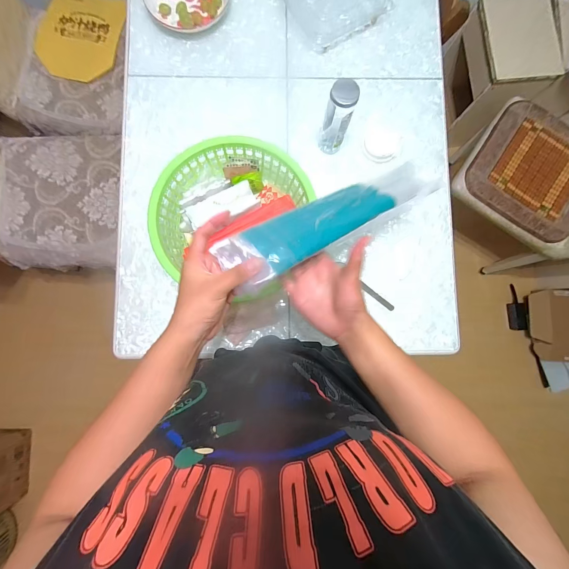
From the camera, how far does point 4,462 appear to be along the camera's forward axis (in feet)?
3.99

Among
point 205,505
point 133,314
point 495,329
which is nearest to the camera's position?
point 205,505

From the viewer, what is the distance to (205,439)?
0.23 m

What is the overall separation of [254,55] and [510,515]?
0.92 m

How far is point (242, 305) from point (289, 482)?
43.8cm

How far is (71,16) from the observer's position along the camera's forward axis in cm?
98.7

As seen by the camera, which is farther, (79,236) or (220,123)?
(79,236)

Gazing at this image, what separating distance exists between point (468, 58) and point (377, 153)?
92.8cm

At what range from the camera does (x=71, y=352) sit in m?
1.96

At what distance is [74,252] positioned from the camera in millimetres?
937

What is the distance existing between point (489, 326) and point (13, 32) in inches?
93.23

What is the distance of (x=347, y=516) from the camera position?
0.574 ft

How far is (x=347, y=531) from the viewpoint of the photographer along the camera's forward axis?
169 mm

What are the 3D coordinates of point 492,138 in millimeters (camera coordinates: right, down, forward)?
(726, -511, 991)

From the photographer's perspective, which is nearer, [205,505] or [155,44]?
[205,505]

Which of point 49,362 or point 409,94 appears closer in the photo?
point 409,94

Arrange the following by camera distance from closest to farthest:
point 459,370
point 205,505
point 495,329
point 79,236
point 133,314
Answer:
point 205,505, point 133,314, point 79,236, point 495,329, point 459,370

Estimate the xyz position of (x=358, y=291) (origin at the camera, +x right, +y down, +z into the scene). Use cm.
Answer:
(9.5, 0.9, 36.2)

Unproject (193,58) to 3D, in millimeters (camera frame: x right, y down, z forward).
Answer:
(-221, -546, 684)

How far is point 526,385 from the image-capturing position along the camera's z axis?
4.857 ft

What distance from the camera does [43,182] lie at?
3.123ft

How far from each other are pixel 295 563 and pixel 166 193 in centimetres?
58.7

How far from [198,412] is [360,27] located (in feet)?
2.96
